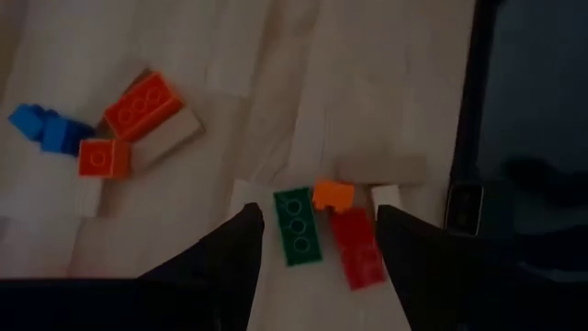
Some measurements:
Which is nearer the gripper, the green brick at (297, 224) or the orange brick at (150, 102)?
green brick
What advance is still needed to bring the fingertips level with the wooden block at (180, 128) in centimeters? Number only.
17.4
After going 22 cm forward, am I still short of the blue brick at (25, 119)? Reply YES or NO.
NO
What left-right shift would put the TCP in line with the blue brick at (25, 119) in centimeters?
25.2 left
The wooden block at (180, 128) on the left side of the tool? Reply YES or NO.
YES
